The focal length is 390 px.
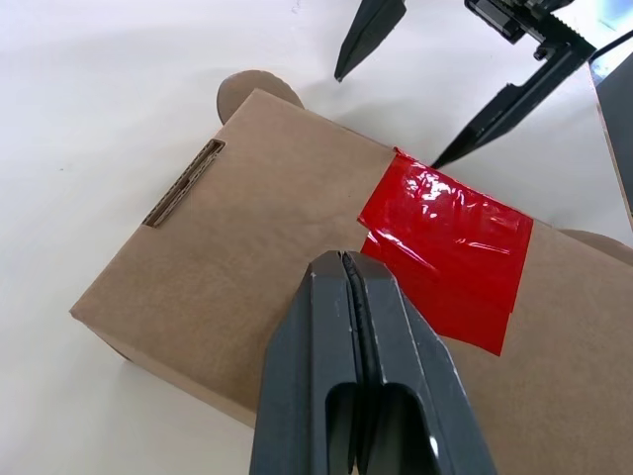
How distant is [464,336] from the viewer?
10.3 cm

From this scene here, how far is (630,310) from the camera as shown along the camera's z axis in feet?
0.368

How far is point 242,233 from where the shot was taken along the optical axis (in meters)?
0.109

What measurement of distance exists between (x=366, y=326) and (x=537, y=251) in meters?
0.083

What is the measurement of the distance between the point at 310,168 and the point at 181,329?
6.2 centimetres

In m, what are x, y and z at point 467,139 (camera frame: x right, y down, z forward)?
(0.064, -0.042, 0.164)

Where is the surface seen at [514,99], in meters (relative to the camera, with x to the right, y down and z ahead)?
(0.084, -0.059, 0.164)

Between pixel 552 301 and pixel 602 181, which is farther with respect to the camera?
pixel 602 181

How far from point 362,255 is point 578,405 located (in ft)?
0.224

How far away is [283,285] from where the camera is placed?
10.3cm

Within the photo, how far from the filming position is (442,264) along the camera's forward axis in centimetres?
11.4

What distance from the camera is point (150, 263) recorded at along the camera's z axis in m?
0.102

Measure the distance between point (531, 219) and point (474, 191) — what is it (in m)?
0.020

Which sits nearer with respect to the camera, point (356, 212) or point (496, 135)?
point (356, 212)

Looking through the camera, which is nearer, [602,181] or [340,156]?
[340,156]

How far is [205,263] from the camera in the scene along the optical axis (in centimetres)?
10.3

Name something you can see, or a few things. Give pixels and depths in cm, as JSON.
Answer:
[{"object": "wrinkled red tape", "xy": [445, 257], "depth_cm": 11.6}, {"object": "box", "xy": [217, 267], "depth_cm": 10.3}]

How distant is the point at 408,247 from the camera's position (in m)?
0.116
